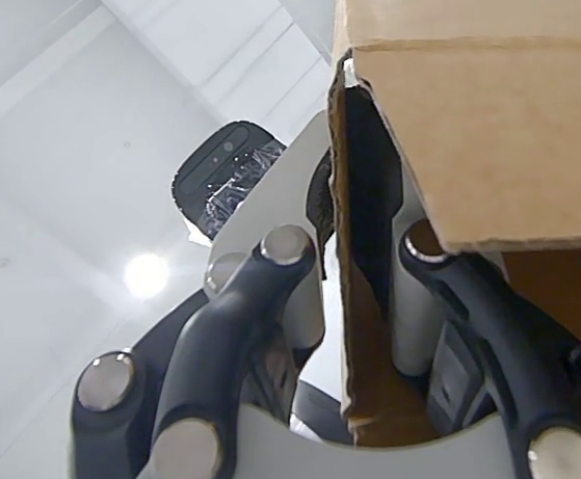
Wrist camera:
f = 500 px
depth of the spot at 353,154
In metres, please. 0.113 metres
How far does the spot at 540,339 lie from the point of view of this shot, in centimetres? 7.6 centimetres
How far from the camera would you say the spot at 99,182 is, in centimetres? 328.9 centimetres
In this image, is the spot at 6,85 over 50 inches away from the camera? Yes
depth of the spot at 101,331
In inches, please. 141.5 inches
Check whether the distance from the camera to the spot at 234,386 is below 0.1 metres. Yes
